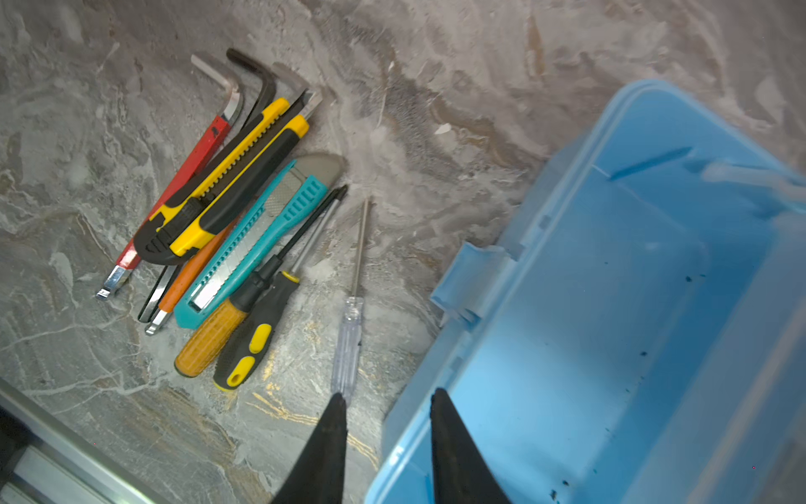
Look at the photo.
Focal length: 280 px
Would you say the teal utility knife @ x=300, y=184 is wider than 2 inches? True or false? False
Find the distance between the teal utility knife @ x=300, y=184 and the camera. Somewhere near 20.3 centimetres.
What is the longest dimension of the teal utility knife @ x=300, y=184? Roughly 15.7 centimetres at its longest.
